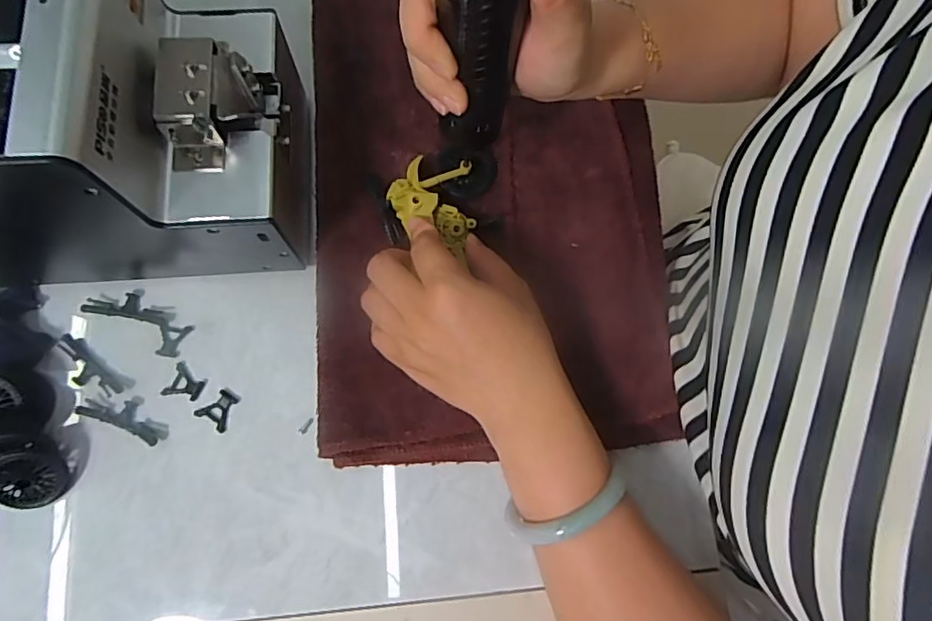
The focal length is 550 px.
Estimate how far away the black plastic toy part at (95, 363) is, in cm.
32.6
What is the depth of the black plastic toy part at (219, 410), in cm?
32.5
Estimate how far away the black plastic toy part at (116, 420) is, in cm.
32.1
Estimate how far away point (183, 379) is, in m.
0.326
